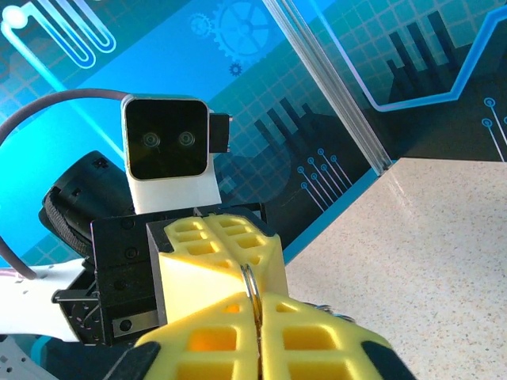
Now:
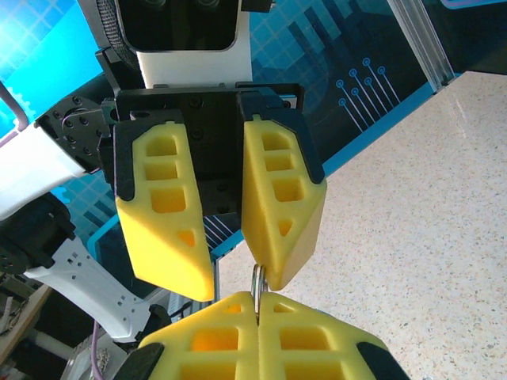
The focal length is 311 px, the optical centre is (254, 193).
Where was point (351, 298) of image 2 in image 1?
hidden
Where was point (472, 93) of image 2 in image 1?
[410, 173]
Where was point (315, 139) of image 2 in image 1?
[283, 219]
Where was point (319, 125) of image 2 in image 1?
[285, 206]
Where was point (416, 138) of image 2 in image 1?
[374, 211]
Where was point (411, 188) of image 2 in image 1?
[381, 253]
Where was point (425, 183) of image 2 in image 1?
[392, 247]
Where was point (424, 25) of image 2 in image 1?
[362, 124]
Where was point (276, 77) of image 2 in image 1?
[246, 164]
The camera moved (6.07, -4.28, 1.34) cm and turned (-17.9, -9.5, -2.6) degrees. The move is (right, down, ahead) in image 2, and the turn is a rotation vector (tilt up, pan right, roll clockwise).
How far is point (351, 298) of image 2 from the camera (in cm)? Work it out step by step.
Match in image 1: hidden, so can't triangulate
Estimated depth ≈ 45.3 cm
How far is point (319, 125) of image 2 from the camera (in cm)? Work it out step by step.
Match in image 1: (285, 206)
Lens distortion: small
Corrected for the turn = (285, 206) rotated by (17.9, 9.5, 2.6) degrees = (343, 108)
Shift in x = 343 - 319 = 24 px
Pixels from centre = 343 - 254 = 89 px
Depth = (focal length × move right - pixels from centre × move ahead) / shift = (311 × 6.07 - 89 × 1.34) / 24 = (1887.77 - 119.26) / 24 = 1768.51 / 24 = 73.7 cm
